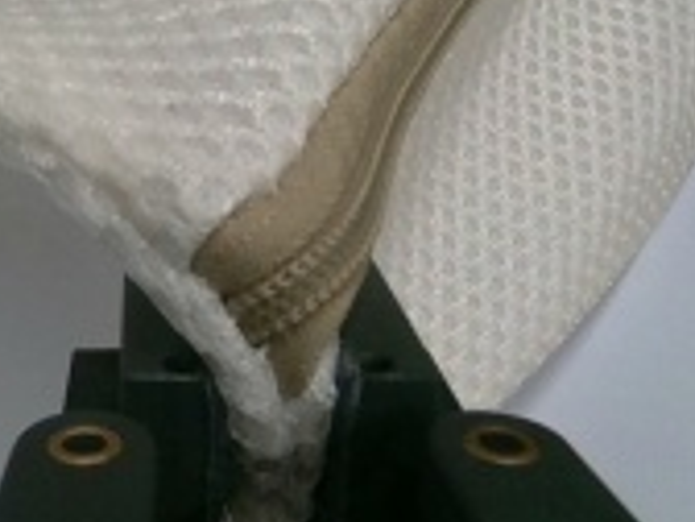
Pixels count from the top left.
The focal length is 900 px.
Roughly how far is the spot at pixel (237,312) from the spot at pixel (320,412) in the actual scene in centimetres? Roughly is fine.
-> 1 cm
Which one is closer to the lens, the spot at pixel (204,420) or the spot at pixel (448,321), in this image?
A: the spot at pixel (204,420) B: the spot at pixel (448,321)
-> A
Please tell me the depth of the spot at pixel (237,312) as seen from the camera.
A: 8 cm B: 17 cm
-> A
